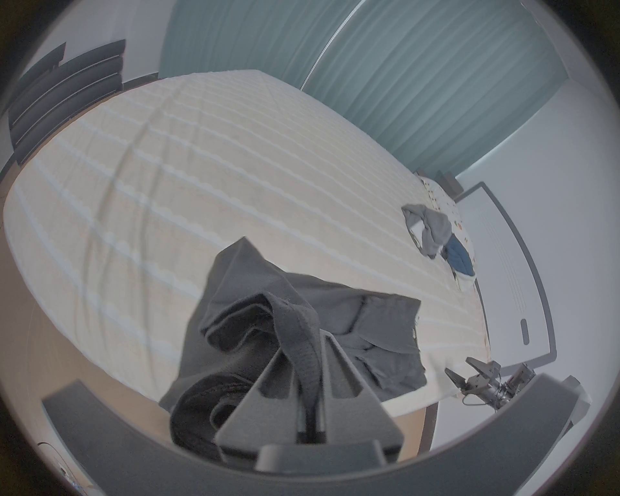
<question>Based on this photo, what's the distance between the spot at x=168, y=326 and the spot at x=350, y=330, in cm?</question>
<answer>24.2</answer>
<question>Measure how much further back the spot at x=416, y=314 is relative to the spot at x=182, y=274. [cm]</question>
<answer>16.7</answer>
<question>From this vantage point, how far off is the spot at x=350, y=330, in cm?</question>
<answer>23.5</answer>
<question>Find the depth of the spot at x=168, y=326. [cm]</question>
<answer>14.3</answer>
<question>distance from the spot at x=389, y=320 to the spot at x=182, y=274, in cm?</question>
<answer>34.2</answer>
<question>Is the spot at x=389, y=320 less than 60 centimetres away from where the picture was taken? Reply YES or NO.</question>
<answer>YES.</answer>
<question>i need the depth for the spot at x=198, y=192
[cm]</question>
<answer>23.3</answer>
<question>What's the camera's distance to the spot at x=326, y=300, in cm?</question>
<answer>23.5</answer>
